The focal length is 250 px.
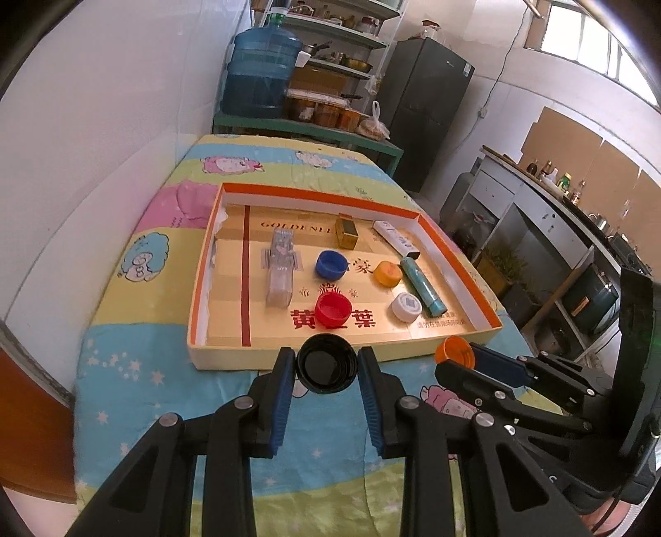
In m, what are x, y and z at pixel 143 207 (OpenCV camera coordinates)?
(-0.242, -0.106, 0.258)

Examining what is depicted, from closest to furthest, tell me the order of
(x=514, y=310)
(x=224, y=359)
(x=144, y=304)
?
1. (x=224, y=359)
2. (x=144, y=304)
3. (x=514, y=310)

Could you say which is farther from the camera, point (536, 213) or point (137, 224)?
point (536, 213)

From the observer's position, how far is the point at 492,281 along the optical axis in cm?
117.7

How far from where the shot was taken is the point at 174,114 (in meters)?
0.293

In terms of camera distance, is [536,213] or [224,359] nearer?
[224,359]

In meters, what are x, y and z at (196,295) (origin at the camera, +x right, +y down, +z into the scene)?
(-0.089, 0.005, 0.157)

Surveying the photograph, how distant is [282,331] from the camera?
19.3cm

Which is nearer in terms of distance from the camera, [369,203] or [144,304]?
[144,304]

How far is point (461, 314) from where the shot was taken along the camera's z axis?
276mm

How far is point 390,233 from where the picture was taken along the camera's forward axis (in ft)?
1.093

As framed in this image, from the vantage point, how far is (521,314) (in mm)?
1003

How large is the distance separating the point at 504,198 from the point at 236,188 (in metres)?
1.373

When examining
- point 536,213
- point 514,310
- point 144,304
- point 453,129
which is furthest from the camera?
point 453,129

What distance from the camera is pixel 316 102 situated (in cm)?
82.7

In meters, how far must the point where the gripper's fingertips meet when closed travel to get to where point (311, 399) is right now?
0.053

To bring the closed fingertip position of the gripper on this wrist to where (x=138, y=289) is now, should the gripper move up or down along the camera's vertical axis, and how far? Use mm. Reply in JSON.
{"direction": "up", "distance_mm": 34}

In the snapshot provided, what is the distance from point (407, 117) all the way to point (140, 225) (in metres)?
2.078

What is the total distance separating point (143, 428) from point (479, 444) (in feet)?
0.568

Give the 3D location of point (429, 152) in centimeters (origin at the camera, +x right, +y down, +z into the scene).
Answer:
(91.1, -121.5, 190.2)

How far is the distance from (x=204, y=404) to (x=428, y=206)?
236.7cm

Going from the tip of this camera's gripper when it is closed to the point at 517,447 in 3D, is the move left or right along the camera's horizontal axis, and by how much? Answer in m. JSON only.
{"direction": "right", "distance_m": 0.056}

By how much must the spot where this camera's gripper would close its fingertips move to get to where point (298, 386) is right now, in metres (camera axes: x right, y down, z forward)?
(-0.020, 0.033, 0.036)

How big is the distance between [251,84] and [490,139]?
188.5 cm

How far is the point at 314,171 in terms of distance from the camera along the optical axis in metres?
0.470

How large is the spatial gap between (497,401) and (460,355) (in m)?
0.062

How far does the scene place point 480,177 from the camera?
1198 millimetres
